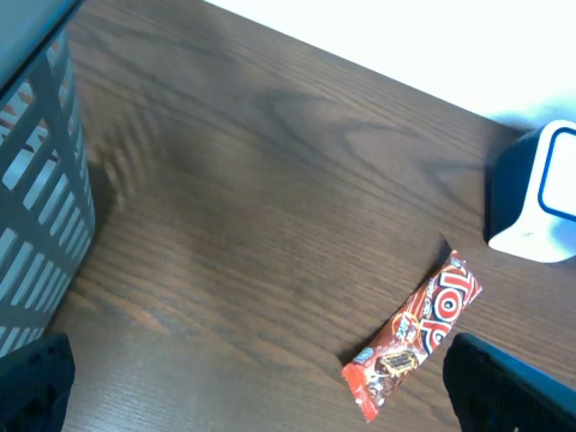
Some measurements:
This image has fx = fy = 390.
Depth-wise, along the approach, the orange-edged packet lies in front of the fingers by 194 millimetres.
Relative to the gripper, the orange-edged packet is on the right.
